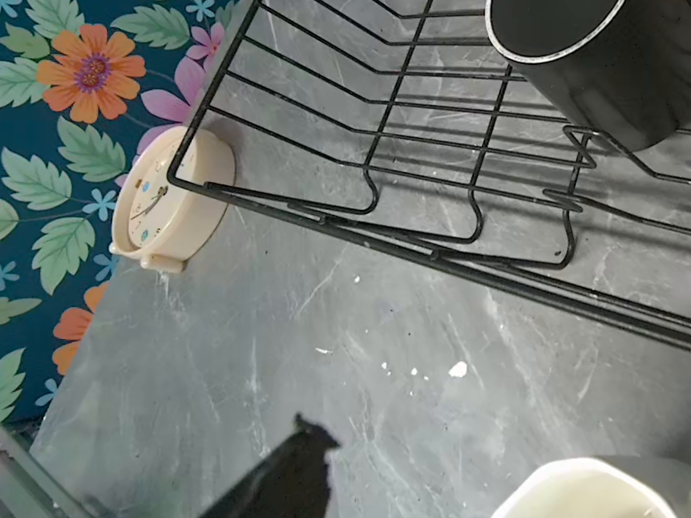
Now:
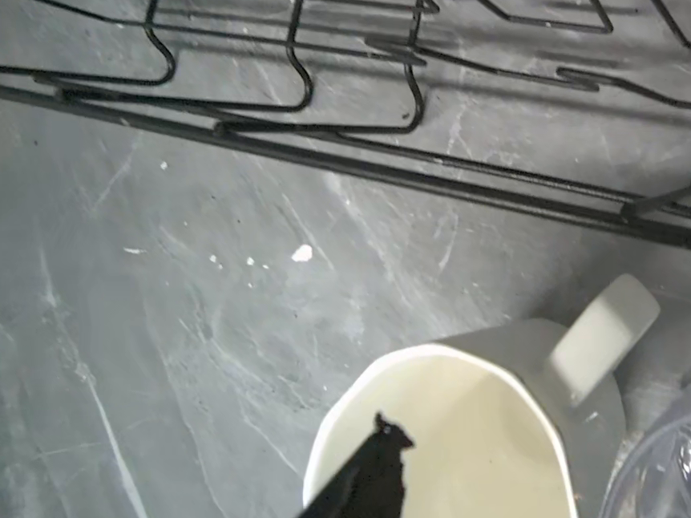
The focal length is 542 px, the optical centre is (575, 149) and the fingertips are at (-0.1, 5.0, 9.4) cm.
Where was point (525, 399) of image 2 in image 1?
out of view
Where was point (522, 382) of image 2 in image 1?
[672, 510]
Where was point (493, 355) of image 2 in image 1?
[645, 479]
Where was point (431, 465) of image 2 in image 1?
out of view
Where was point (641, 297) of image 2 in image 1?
out of view
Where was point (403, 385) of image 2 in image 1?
[557, 500]
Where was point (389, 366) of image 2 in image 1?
[550, 476]
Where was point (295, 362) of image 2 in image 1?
[441, 473]
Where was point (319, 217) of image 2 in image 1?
[476, 338]
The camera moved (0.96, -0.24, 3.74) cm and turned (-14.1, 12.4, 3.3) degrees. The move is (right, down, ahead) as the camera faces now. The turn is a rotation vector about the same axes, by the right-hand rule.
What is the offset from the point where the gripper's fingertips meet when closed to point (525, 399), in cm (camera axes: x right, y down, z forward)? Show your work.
Match in image 1: out of view, so can't triangulate
Depth by eye ≈ 14.4 cm
Right of the camera ≈ -1.4 cm
Down from the camera ≈ 6.3 cm
Offset = (right, down, depth) - fingertips = (-1.4, 6.3, 14.4) - (-0.1, 5.0, 9.4) = (-1.3, 1.3, 5.0) cm
If I closed now, would that point be between the fingertips? no
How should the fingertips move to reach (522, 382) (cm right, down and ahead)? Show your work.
Match in image 1: (672, 510)
Lens distortion: small, but non-square pixels can throw off triangulation
Depth by eye ≈ 14.6 cm
Right of the camera ≈ -1.5 cm
Down from the camera ≈ 5.9 cm
Offset = (right, down, depth) - fingertips = (-1.5, 5.9, 14.6) - (-0.1, 5.0, 9.4) = (-1.4, 0.9, 5.2) cm
If I closed now, would that point be between the fingertips? no
